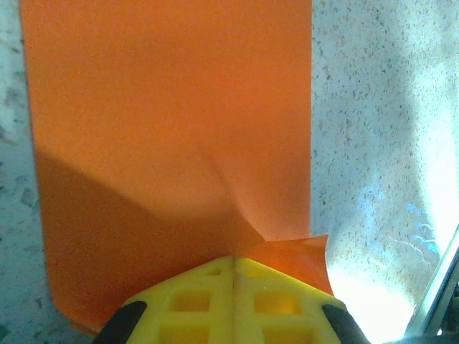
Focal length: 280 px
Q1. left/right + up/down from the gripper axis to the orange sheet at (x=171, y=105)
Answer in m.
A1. To line the gripper up with the orange sheet at (x=171, y=105) in its own frame, it should move 0.018 meters to the left and 0.054 meters up.

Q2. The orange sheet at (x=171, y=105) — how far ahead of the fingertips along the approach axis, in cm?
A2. Estimated 0.9 centimeters.

